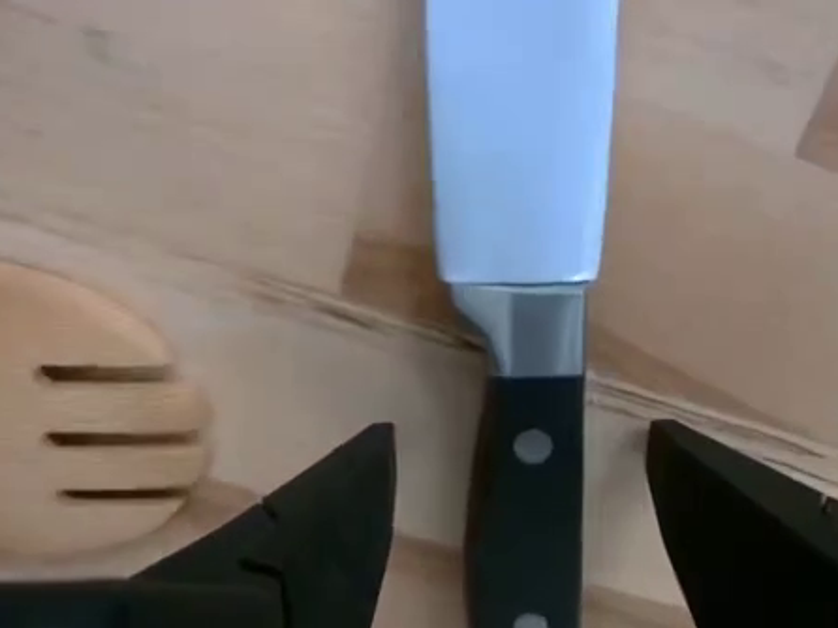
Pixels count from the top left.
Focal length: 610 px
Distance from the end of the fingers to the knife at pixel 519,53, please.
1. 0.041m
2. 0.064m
2
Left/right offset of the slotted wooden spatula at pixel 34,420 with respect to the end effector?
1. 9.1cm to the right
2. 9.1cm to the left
2
